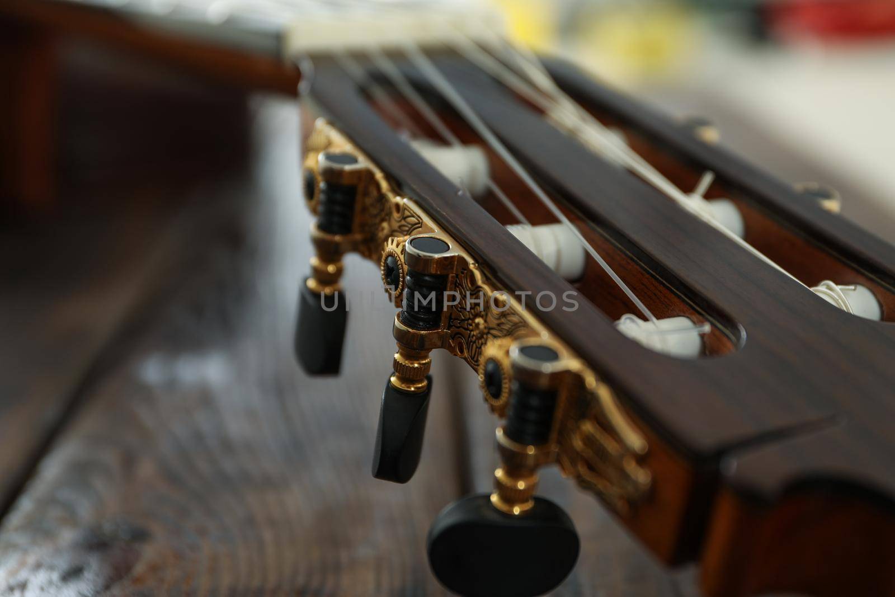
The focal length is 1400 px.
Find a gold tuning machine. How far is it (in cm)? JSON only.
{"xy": [326, 261], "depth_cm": 27.4}
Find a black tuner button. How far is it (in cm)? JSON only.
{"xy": [400, 432], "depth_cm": 25.0}
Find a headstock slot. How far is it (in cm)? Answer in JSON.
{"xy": [594, 231], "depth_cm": 26.0}
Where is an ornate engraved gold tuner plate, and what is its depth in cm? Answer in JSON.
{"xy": [481, 342], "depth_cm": 23.1}
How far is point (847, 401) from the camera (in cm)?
21.2
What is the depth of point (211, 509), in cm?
33.0
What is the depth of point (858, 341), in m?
0.227
